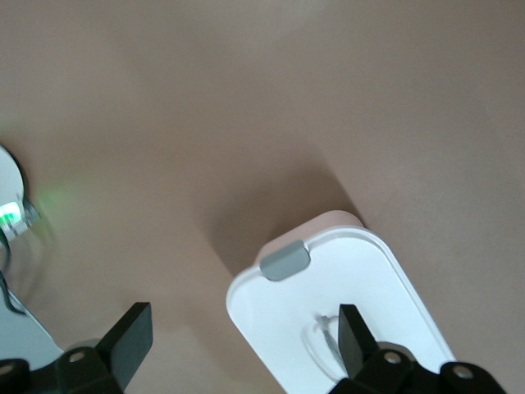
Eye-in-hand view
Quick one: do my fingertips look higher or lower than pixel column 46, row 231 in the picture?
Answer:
lower
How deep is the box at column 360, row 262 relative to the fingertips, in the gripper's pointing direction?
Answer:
21.8cm
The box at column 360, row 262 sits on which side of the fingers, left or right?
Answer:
right
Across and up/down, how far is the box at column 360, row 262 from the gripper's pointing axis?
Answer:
12.5cm to the right; 3.2cm down
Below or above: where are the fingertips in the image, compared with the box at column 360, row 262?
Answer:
below
